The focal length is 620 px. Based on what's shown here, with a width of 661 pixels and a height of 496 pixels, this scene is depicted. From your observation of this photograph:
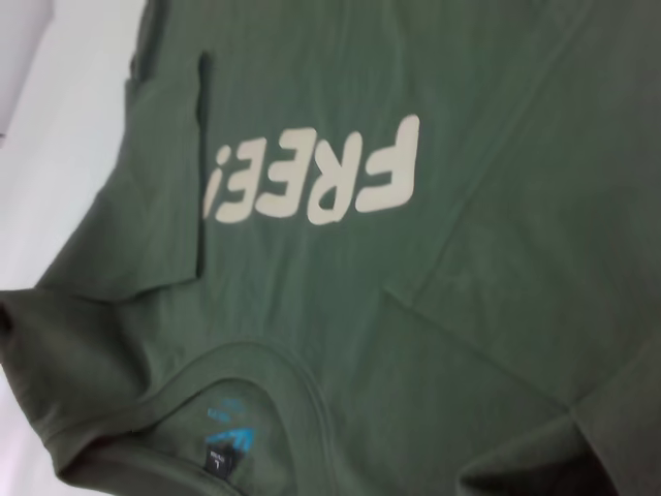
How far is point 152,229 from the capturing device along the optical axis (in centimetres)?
44.7

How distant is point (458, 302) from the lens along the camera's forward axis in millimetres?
258

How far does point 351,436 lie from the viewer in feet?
0.90

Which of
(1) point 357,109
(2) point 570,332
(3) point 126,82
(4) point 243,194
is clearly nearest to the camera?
(2) point 570,332

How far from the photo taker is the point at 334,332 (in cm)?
30.2

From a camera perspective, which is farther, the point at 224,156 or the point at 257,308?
the point at 224,156

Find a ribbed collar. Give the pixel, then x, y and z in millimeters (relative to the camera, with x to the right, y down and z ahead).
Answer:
[258, 361], at (-41, 59, 334)

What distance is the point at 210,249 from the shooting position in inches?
15.61

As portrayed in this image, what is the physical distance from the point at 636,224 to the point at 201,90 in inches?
13.19

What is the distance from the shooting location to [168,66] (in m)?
0.51

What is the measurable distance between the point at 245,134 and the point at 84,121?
0.29m

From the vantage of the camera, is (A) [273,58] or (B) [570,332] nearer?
(B) [570,332]

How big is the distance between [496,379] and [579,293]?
0.04m

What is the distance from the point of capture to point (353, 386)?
284 mm

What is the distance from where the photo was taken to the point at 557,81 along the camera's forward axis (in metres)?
0.26

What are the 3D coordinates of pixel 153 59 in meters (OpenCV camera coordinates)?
(-0.155, -0.162, 0.535)

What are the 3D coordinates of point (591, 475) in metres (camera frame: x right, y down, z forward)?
(0.085, 0.075, 0.211)

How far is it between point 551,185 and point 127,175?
13.90 inches
